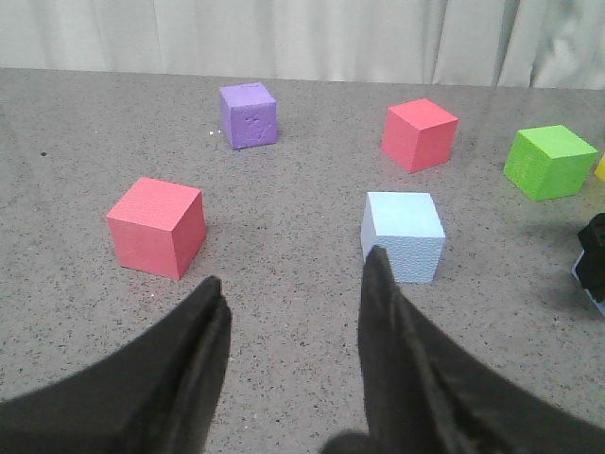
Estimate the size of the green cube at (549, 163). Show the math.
Actual span ≈ 8.7 cm
Edges: (513, 144), (583, 181)
Apparent span = √((583 - 513)² + (181 - 144)²) = 79 px
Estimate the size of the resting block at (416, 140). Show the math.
Actual span ≈ 9.5 cm
Edges: (408, 171), (427, 100)
Apparent span = √((427 - 408)² + (171 - 100)²) = 73 px
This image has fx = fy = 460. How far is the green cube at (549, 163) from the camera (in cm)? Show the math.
Distance = focal length · actual span / apparent span = 460 · 8.7 / 79 = 50.7 cm
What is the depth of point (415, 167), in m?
0.567
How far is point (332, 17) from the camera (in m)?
0.709
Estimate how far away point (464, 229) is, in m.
0.492
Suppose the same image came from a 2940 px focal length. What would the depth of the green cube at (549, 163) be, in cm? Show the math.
Distance = focal length · actual span / apparent span = 2940 · 8.7 / 79 = 323.8 cm
